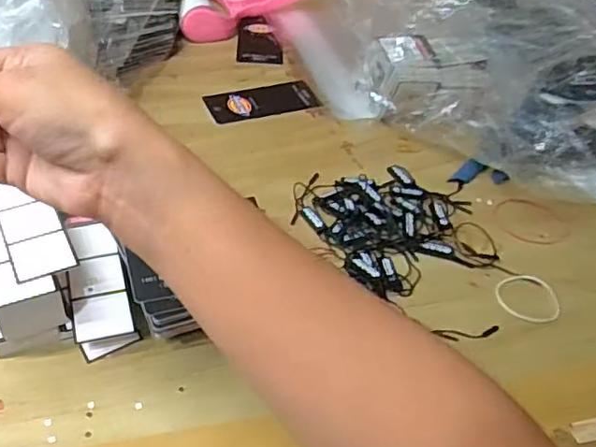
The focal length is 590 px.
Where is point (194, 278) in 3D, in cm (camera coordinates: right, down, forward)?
(-4.1, 2.2, 23.0)

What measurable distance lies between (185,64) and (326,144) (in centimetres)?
18.6

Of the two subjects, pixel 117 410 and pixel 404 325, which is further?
pixel 117 410

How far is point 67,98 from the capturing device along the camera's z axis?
213 millimetres

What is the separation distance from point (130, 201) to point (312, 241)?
0.232 meters

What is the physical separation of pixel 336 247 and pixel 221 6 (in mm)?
381

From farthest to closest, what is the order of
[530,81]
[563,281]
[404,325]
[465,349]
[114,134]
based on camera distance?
[530,81] → [563,281] → [465,349] → [404,325] → [114,134]

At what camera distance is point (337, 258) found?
43.0 centimetres

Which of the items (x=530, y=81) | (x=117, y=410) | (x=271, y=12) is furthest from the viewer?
(x=271, y=12)

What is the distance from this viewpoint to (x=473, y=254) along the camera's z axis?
0.449 m

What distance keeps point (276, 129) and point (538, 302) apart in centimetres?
25.1

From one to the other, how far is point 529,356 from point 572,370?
0.086ft

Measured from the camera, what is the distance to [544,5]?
1.617 ft

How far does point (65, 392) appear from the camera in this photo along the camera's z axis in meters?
0.326

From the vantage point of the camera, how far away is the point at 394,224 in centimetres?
46.0

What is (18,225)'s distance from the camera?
0.350m

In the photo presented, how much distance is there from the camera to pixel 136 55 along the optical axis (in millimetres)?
566

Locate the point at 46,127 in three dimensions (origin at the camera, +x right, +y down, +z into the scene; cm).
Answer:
(-9.6, -3.7, 21.4)

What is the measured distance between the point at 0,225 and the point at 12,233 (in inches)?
0.45

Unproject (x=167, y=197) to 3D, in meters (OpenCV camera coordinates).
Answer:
(-0.050, -0.010, 0.222)

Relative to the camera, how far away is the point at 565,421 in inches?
14.25

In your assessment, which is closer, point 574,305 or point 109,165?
point 109,165

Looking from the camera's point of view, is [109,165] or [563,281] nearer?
[109,165]
